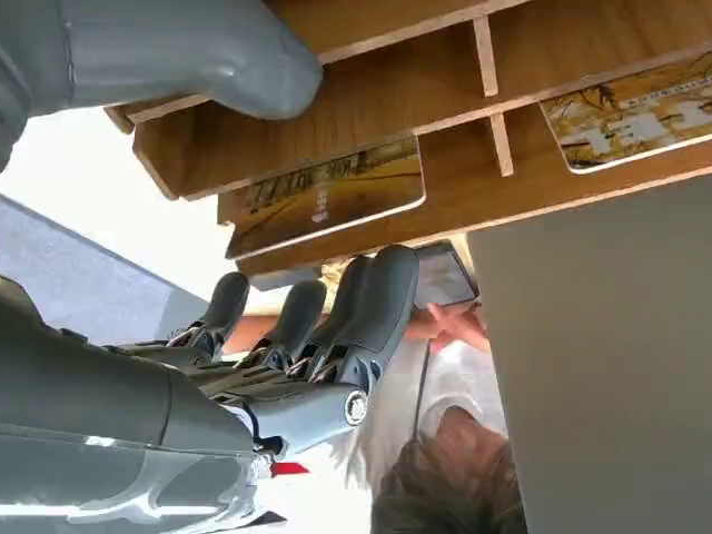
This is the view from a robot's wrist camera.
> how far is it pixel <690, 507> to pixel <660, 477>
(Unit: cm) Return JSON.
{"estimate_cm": 1.4}
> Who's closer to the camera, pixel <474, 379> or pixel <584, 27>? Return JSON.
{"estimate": "pixel <584, 27>"}
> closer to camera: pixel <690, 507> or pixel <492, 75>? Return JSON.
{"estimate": "pixel <492, 75>"}
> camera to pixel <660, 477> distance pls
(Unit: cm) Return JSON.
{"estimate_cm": 22.6}
